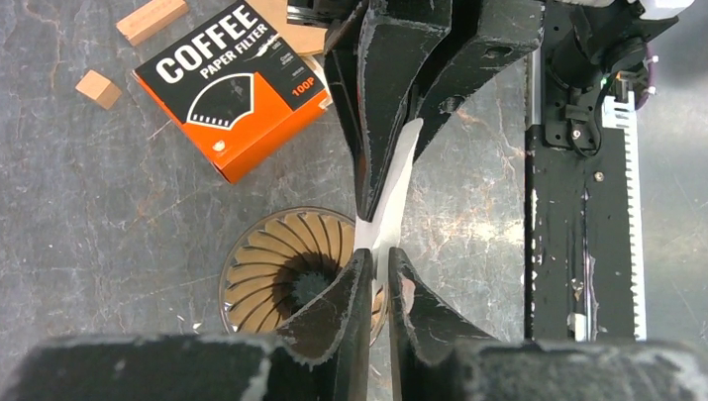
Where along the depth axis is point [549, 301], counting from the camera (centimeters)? 43.9
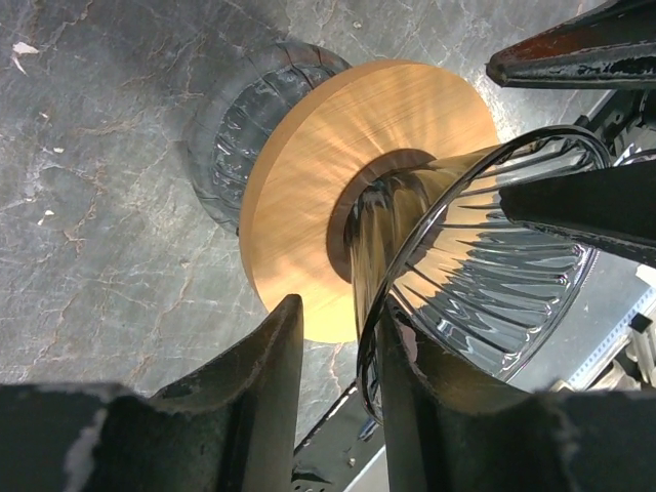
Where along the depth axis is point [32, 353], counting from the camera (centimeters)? 24.4
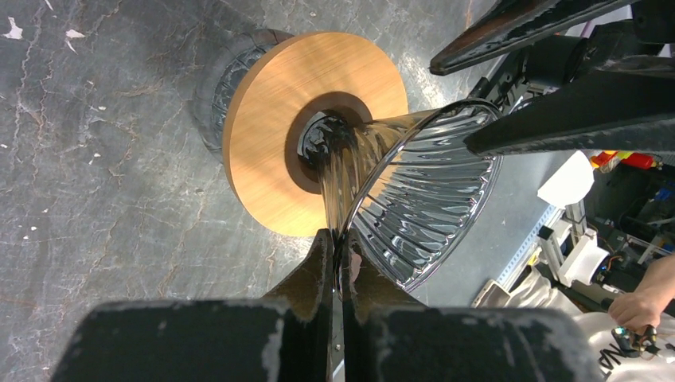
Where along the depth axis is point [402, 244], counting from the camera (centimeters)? 18.8
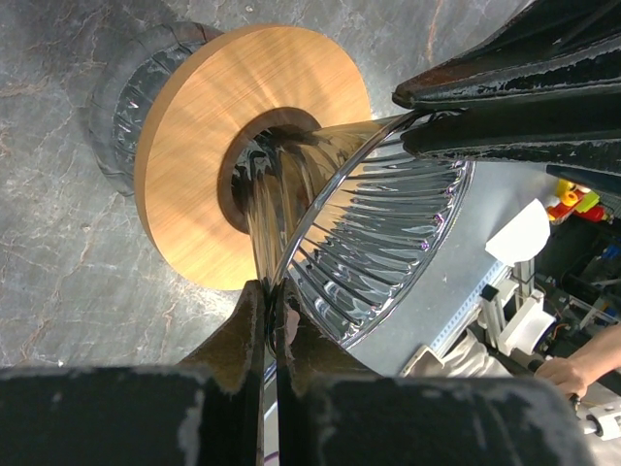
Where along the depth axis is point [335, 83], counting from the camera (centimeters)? 18.4
